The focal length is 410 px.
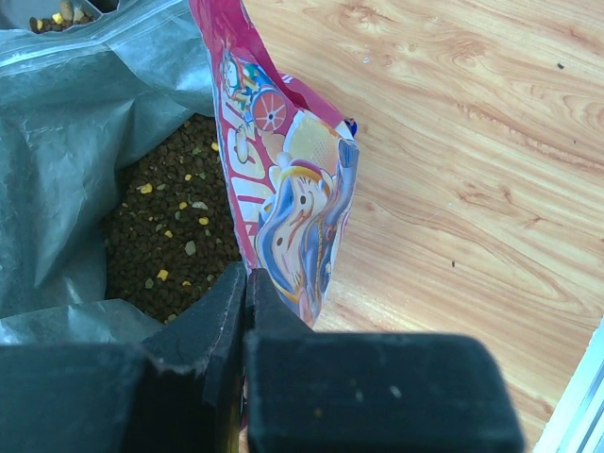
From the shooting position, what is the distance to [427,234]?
443 millimetres

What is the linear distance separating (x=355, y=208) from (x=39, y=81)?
0.324 metres

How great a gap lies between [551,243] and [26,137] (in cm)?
47.5

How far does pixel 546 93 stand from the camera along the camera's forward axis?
0.438 meters

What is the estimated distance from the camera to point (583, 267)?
1.451ft

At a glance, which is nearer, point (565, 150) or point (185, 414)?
point (185, 414)

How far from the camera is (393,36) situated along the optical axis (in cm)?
43.9

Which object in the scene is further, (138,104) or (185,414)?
(138,104)

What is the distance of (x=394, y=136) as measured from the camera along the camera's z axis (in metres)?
0.441

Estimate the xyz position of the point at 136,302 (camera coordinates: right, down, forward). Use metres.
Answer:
(-0.136, 0.062, 0.322)

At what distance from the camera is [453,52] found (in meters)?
0.438

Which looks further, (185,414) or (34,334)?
(34,334)

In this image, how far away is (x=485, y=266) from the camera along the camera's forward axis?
0.443 meters

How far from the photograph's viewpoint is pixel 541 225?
0.442m

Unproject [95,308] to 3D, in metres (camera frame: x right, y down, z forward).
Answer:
(-0.125, 0.049, 0.234)

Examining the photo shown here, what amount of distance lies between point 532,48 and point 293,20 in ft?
0.822

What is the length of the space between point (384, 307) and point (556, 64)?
0.306 meters
